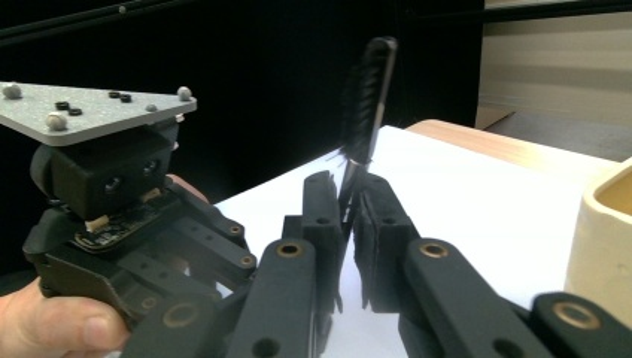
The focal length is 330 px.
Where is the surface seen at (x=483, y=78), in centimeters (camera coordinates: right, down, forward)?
(81.5, -48.3, 155.9)

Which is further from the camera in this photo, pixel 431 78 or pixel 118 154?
pixel 431 78

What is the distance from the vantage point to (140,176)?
147mm

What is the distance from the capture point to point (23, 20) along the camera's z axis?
872 millimetres

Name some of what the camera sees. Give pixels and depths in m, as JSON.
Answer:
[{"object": "small black brush", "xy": [368, 97], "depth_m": 0.082}]

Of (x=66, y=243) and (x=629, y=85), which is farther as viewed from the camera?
(x=629, y=85)

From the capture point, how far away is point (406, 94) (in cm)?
150.0

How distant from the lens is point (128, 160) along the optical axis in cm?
13.5

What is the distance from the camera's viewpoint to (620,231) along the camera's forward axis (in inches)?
6.43

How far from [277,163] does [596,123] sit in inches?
53.30

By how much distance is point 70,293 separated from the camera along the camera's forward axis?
135 mm

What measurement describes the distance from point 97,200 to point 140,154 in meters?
0.025

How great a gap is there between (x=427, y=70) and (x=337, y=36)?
0.409 m

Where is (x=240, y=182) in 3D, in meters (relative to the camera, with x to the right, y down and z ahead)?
(-0.308, 0.019, 1.342)

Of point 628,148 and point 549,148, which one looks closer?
point 549,148

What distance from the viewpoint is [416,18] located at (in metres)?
1.291

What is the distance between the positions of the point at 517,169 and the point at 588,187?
229 millimetres

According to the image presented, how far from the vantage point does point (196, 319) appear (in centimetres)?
5.3
